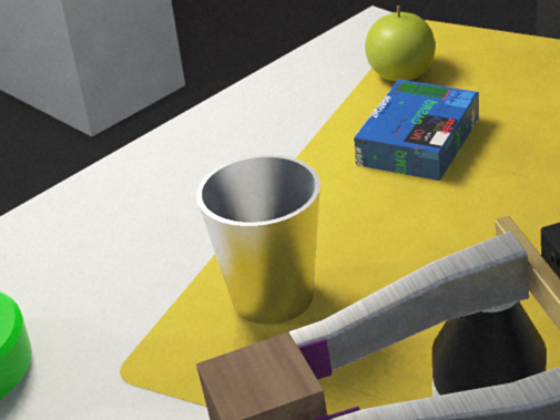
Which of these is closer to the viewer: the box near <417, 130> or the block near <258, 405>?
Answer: block
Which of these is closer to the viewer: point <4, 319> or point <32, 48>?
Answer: point <4, 319>
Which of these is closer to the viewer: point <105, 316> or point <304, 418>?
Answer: point <304, 418>
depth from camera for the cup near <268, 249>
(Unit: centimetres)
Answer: 75.6
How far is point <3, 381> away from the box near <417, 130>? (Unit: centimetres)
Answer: 36.7
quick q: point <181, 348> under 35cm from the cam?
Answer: No
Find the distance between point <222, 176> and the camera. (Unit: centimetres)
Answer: 79.9
